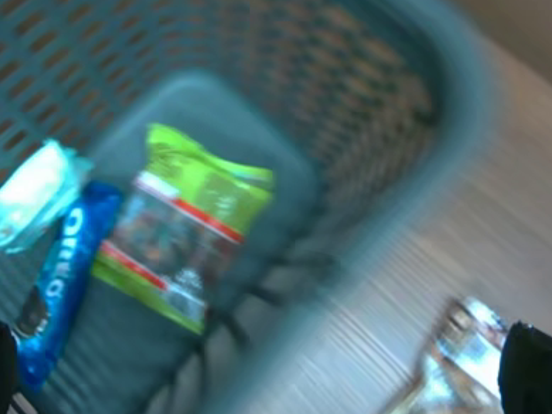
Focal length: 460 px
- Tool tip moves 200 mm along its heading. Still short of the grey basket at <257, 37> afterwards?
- Yep
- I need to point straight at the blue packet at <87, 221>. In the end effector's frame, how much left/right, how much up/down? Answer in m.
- Shift 0.16 m to the left and 0.15 m down.
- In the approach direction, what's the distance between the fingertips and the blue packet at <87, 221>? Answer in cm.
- Roughly 31 cm ahead of the tips.
